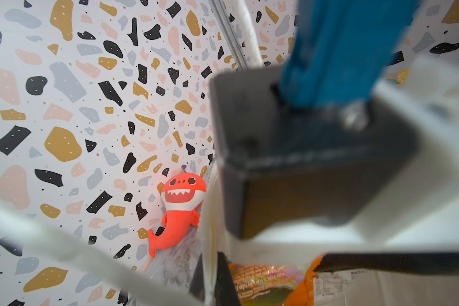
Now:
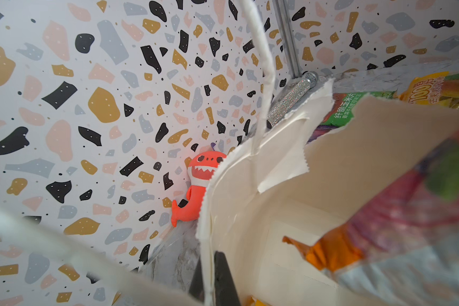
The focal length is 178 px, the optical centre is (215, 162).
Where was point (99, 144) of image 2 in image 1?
[61, 185]
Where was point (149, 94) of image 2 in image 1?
[111, 127]
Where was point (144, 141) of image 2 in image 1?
[111, 174]
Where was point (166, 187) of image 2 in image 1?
[140, 218]
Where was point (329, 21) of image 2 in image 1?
[273, 45]
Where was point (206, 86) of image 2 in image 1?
[170, 112]
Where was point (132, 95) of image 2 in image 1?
[93, 130]
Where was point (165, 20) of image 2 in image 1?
[121, 57]
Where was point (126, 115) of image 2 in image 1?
[89, 150]
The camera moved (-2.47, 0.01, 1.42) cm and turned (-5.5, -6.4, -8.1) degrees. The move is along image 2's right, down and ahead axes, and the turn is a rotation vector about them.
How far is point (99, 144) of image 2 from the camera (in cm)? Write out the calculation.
Match in image 1: (61, 185)
Lens distortion: small
Corrected for the turn = (61, 185) rotated by (5.5, 6.4, 8.1) degrees = (93, 148)
Shift in x = 93 - 99 = -6 px, too small to triangulate
Estimated depth ≈ 38.9 cm
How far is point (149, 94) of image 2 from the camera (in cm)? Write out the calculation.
Match in image 1: (111, 127)
Lens distortion: small
Corrected for the turn = (111, 127) rotated by (5.5, 6.4, 8.1) degrees = (141, 99)
Shift in x = 141 - 149 = -8 px, too small to triangulate
Estimated depth ≈ 43.0 cm
